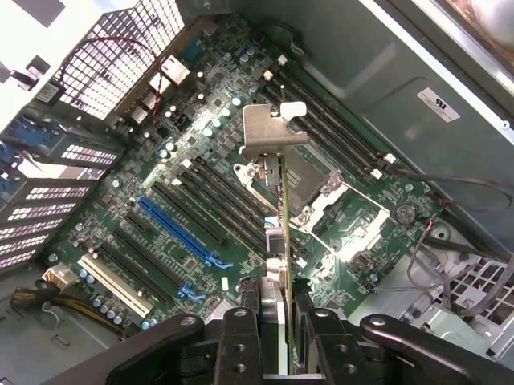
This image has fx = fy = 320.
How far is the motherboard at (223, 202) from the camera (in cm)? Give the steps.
True size ≈ 29.9 cm
Edge pixels: (126, 130), (359, 303)
Apparent size = √((359 - 126)² + (303 - 130)²) = 290 px
Distance from the camera = focal length × true size / apparent size = 320 × 29.9 / 290 = 33.0 cm
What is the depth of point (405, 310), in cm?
34.4
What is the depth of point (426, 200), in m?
0.33
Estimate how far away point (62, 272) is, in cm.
30.6
